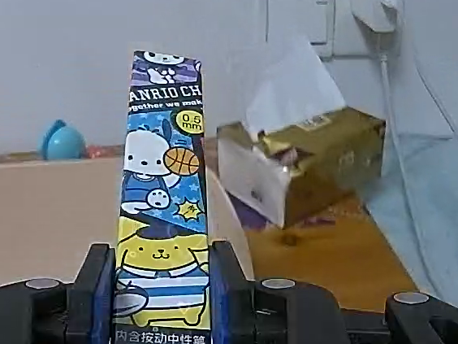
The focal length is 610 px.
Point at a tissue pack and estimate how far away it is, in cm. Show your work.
Pixel: (290, 172)
Edge pixels: (298, 123), (311, 214)
Span in pixels = sqrt((311 - 298)^2 + (214 - 123)^2) = 92 px
Real span: about 8.1 cm
Distance from the camera = focal length * real span / span in pixels = 610 * 8.1 / 92 = 53.7 cm
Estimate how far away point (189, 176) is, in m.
0.146
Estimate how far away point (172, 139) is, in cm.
15.7
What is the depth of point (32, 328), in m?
0.084
